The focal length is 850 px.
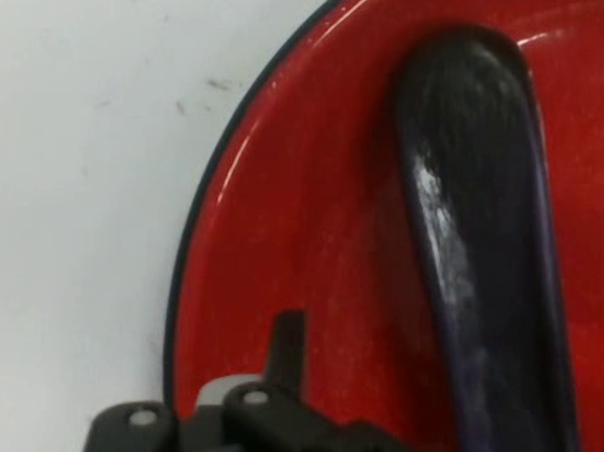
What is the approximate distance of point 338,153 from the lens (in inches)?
9.06

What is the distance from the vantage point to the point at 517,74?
0.210 meters

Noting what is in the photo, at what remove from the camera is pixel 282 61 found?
0.212 meters

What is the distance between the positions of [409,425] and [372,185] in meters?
0.065

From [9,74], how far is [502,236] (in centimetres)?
15.6

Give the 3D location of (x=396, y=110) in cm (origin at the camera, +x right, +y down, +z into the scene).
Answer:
(2.4, -2.9, 21.5)

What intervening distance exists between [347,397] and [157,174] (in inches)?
3.30

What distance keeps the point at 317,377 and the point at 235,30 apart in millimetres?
103

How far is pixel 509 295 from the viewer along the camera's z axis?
20.7 cm

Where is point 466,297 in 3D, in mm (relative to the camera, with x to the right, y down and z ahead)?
(40, 18, 209)

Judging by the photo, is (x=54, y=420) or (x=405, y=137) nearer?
(x=405, y=137)

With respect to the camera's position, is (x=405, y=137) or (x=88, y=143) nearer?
(x=405, y=137)

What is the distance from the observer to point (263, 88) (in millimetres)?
212

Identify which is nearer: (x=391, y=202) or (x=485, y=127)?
(x=485, y=127)

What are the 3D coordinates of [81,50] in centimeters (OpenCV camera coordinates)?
(-6.6, -5.3, 26.0)

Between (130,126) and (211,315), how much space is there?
0.069 meters

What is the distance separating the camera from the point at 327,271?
0.234 m

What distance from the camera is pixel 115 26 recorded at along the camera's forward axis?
259mm

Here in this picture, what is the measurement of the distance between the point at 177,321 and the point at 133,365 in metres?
0.038

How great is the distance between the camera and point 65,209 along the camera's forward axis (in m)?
0.256

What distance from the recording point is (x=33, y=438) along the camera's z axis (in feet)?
0.821
